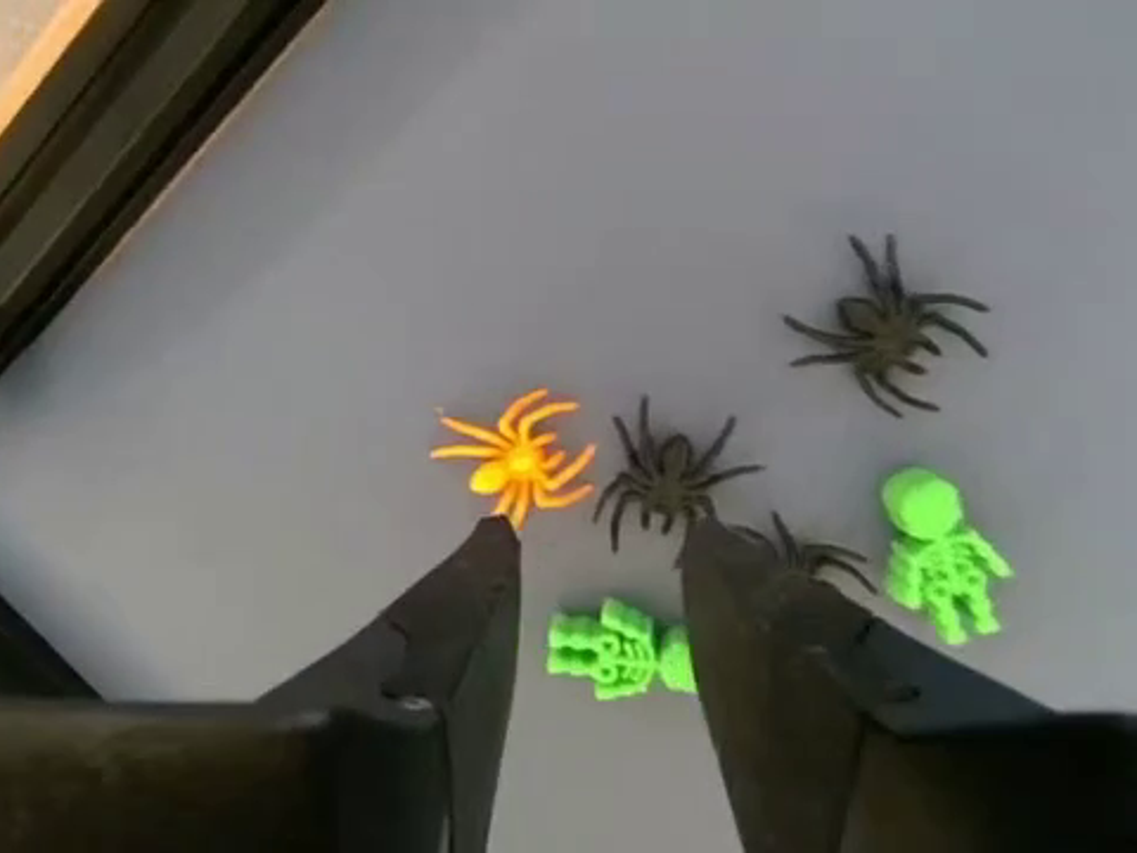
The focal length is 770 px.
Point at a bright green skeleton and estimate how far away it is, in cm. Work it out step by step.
Location: (948, 560)
Edges: (885, 483), (984, 633)
Span in pixels = sqrt((984 - 885)**2 + (633 - 483)**2) = 180 px
Actual span ~ 3.5 cm
Depth = focal length * actual span / span in pixels = 770 * 3.5 / 180 = 15.0 cm
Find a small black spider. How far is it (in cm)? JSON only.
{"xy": [669, 477], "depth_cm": 15.2}
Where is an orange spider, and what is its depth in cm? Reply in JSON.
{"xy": [515, 472], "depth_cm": 15.6}
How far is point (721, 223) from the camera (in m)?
0.141
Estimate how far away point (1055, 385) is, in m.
0.139
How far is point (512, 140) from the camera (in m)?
0.143
